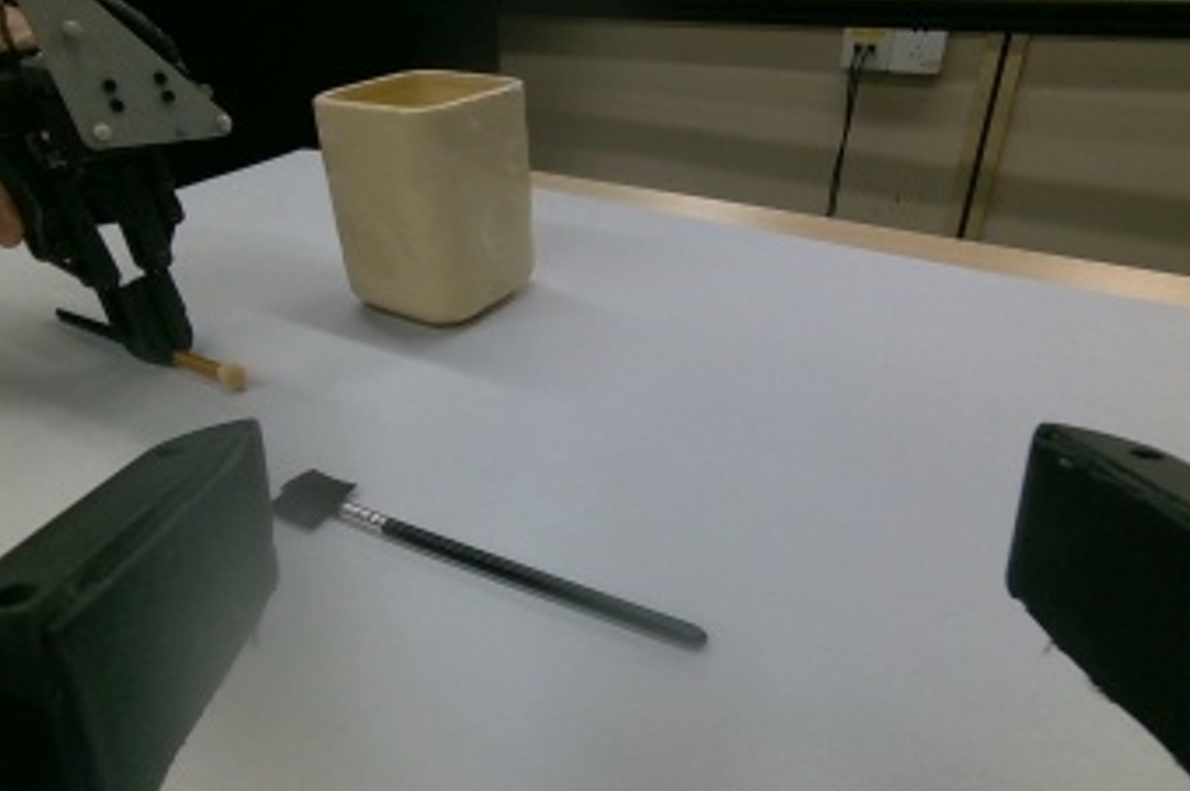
A gripper closing on the cream square ceramic cup needs an opening of about 0.098 meters.
In camera coordinates, the cream square ceramic cup has a depth of 0.334 meters.
